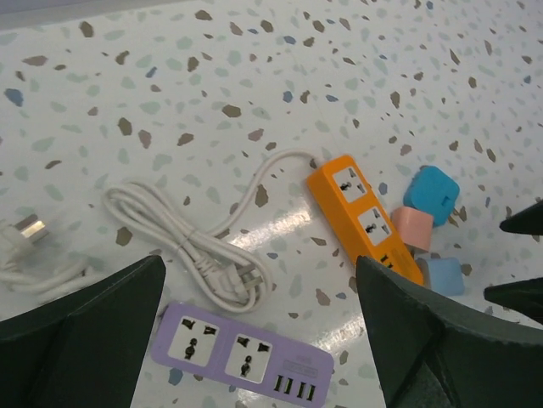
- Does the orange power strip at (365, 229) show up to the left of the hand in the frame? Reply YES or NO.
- NO
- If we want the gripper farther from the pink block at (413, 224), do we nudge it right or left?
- left
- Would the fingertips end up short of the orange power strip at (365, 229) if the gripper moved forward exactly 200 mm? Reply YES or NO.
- NO
